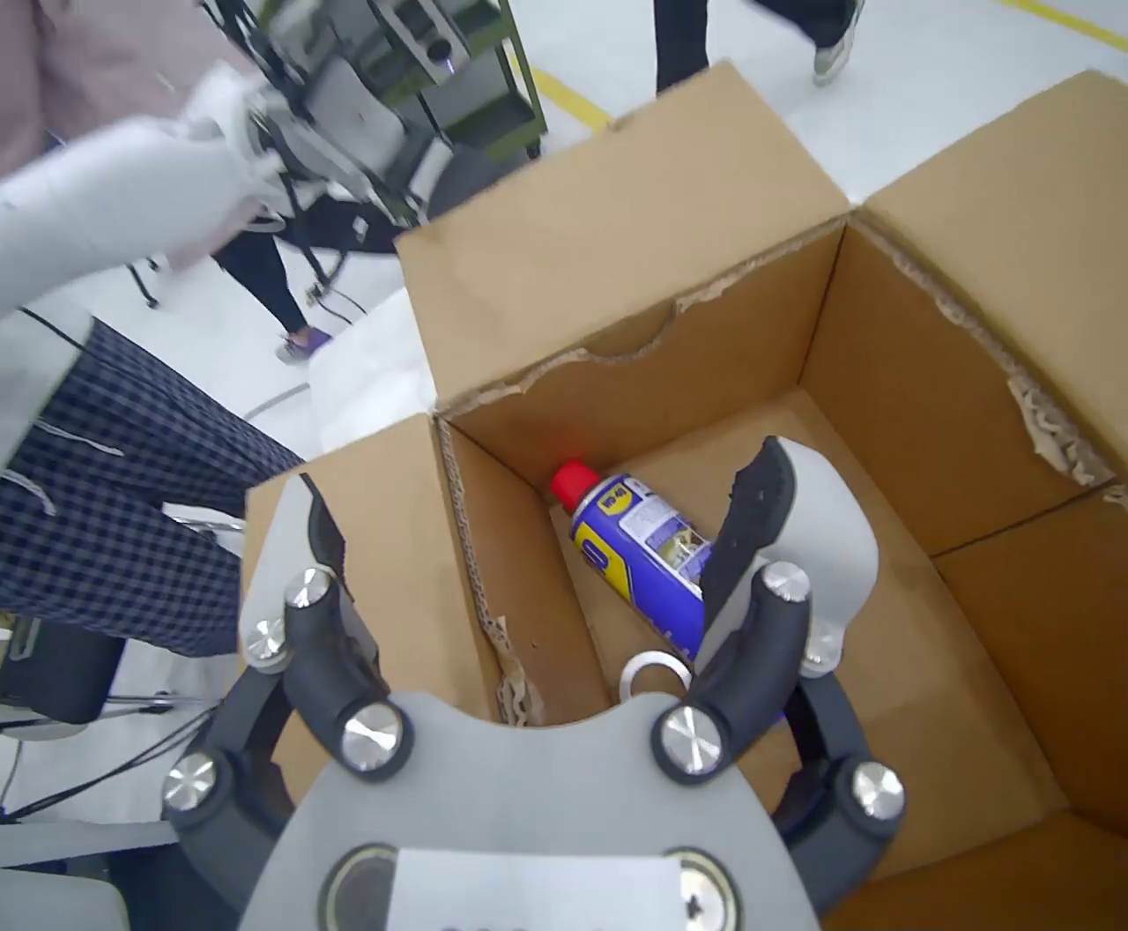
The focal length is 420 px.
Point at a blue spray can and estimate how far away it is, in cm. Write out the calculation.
Location: (635, 551)
Edges: (607, 583), (677, 510)
Size in pixels = √((677 − 607)² + (583 − 510)²) = 101 px
Actual size ≈ 6.3 cm
Depth = focal length × actual size / size in pixels = 420 × 6.3 / 101 = 26.2 cm
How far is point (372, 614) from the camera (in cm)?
19.2
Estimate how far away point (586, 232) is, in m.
0.23
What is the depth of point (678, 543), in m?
0.25
